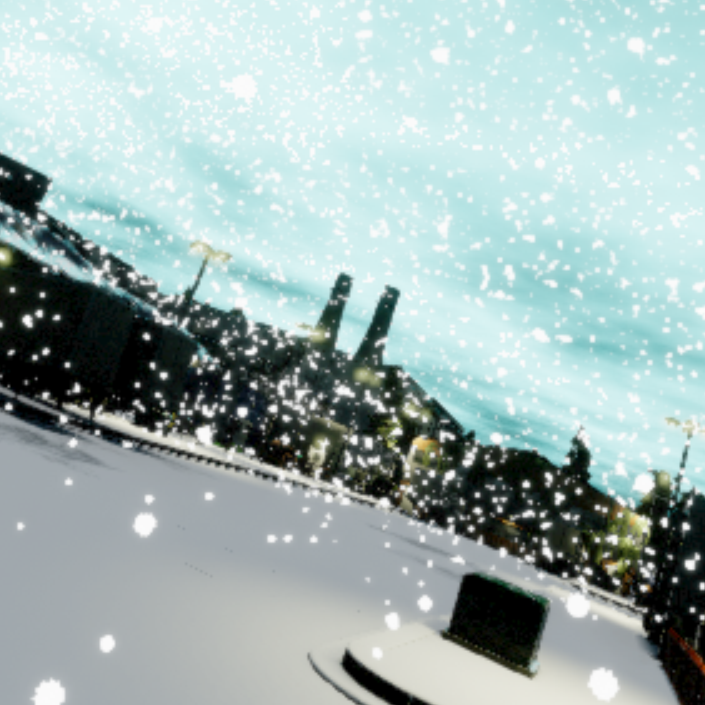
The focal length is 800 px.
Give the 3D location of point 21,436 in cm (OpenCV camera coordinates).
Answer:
(-852, 196, 2067)

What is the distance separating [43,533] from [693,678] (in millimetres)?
12652

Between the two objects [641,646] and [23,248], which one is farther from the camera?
[23,248]

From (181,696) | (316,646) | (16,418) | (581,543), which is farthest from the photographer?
(581,543)

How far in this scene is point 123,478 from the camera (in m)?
20.5

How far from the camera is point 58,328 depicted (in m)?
25.1

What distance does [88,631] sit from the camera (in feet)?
26.0

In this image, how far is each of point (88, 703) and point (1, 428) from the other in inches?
625

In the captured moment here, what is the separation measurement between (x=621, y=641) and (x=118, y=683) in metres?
24.2

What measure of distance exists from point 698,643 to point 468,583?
14243 millimetres

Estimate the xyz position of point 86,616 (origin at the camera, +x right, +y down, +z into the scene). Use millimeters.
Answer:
(-2657, 2488, 8339)

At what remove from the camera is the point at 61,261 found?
38942 millimetres

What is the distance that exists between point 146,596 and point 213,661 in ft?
5.96

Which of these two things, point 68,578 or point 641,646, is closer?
point 68,578

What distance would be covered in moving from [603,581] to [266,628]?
69.6 m

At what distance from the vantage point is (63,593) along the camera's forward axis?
8.76 m

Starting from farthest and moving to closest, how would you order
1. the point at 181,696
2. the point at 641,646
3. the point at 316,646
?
the point at 641,646, the point at 316,646, the point at 181,696

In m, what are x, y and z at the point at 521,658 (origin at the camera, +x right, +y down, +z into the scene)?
(2.56, 4.57, 13.80)

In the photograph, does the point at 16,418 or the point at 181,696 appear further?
the point at 16,418

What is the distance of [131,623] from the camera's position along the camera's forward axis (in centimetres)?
873

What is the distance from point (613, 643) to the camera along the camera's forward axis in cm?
2597

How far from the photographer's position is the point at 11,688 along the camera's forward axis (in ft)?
19.7

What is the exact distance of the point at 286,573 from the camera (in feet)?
52.8
